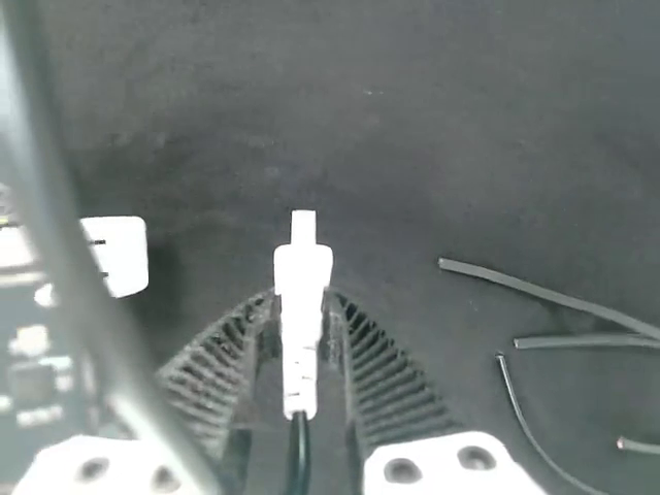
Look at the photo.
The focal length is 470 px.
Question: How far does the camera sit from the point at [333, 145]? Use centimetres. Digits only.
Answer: 20.2

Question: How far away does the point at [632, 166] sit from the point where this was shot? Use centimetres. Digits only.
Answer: 20.9

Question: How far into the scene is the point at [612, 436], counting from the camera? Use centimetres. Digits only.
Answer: 21.2

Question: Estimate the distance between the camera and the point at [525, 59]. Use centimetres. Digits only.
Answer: 20.5

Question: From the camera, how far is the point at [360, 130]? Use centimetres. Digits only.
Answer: 20.3

